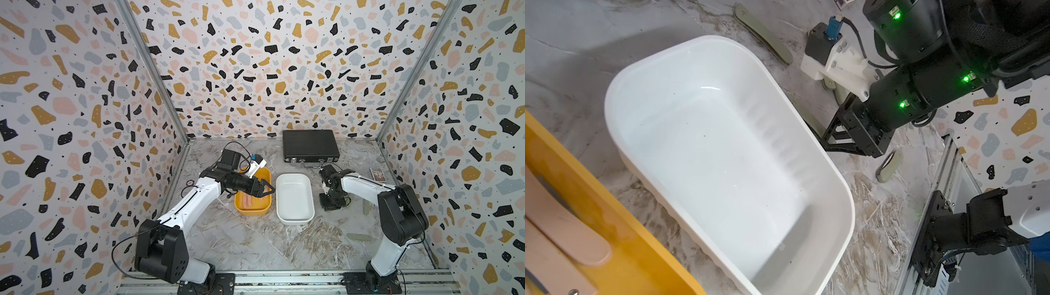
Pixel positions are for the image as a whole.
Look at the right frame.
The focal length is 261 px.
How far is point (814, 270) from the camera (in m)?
0.279
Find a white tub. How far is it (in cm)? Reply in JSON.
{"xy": [844, 190], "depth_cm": 30.8}
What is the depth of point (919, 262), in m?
0.461
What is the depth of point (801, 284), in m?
0.269
